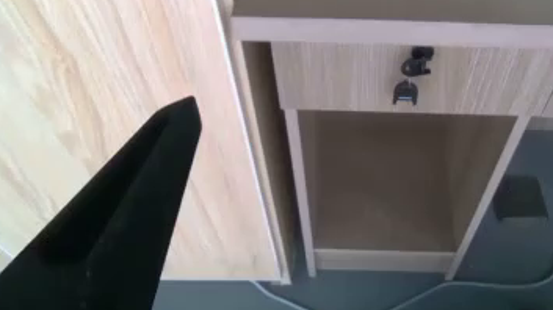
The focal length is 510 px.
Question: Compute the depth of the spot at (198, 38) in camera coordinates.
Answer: 0.464 m.

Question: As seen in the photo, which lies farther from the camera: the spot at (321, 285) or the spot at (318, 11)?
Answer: The spot at (321, 285).

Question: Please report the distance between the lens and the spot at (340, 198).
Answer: 0.958 m.

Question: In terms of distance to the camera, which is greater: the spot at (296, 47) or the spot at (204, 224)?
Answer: The spot at (204, 224).

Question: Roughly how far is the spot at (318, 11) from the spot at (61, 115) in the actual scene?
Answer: 0.292 m.

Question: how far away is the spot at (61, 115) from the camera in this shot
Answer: 0.565 m.

